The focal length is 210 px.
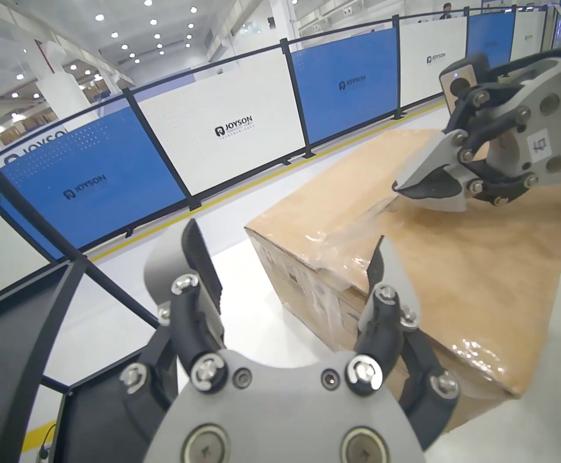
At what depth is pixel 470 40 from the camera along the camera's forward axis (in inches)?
103.72

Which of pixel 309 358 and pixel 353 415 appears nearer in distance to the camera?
pixel 353 415

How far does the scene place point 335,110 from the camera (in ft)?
8.007

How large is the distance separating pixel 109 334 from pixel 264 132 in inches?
84.30

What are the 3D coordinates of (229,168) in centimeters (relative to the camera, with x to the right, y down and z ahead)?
(-61.9, -68.8, 227.8)

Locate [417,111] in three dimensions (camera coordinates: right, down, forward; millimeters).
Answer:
(1845, -1693, 2846)

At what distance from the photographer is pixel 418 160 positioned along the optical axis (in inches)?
5.77

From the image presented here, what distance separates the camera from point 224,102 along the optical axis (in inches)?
77.13

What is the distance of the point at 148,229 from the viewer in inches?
84.09

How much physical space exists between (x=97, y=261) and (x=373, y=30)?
3726 mm

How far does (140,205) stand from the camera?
6.553 feet

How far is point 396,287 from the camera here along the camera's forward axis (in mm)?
85

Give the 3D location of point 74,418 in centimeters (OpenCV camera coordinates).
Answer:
(-56.0, 49.3, 48.6)

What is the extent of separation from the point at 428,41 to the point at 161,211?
380.0 cm

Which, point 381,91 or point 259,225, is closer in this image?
point 259,225

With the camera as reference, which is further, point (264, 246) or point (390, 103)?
point (390, 103)

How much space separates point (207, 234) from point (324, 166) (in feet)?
4.460

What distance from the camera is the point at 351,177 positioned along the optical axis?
0.804ft

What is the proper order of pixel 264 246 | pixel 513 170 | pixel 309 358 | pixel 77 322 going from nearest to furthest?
1. pixel 513 170
2. pixel 264 246
3. pixel 309 358
4. pixel 77 322

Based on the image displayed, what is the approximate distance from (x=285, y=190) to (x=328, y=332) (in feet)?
6.090

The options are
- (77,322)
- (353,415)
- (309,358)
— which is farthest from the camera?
(77,322)

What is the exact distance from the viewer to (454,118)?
13.1 centimetres

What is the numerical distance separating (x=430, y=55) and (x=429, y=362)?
3.864 meters
